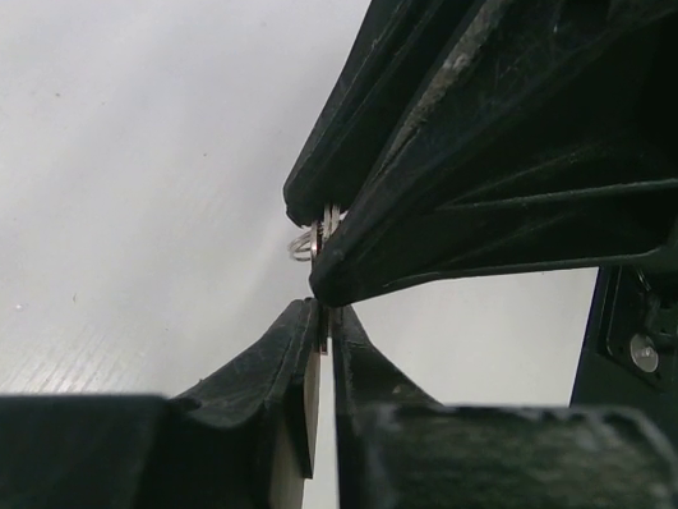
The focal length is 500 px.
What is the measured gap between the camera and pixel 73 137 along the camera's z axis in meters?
0.27

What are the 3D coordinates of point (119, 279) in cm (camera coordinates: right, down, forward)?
(-11.3, 1.3, 25.6)

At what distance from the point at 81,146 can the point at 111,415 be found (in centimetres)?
27.5

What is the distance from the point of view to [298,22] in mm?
358

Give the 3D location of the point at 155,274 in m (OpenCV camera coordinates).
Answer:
(-0.097, 0.010, 0.264)

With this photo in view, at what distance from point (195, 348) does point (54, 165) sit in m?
0.12

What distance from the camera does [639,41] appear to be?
81mm

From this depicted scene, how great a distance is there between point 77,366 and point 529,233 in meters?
0.21

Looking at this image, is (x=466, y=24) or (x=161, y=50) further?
(x=161, y=50)

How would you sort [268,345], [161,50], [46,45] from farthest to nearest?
[161,50] → [46,45] → [268,345]

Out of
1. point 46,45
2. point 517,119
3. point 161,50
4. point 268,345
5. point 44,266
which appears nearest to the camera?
point 517,119

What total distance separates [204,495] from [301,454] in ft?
0.17

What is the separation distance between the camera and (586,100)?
8.8 cm

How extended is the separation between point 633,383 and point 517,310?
0.375ft

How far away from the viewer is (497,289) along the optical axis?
354 millimetres

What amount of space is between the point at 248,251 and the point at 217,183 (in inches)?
1.76

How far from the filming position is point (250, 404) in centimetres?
7.4

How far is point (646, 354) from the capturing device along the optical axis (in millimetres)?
385

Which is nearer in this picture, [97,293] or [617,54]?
[617,54]

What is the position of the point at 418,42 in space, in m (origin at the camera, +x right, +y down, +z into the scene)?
(0.016, -0.043, 0.100)

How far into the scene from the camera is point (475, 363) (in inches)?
12.84

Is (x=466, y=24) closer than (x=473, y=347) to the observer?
Yes

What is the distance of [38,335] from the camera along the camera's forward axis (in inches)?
9.20
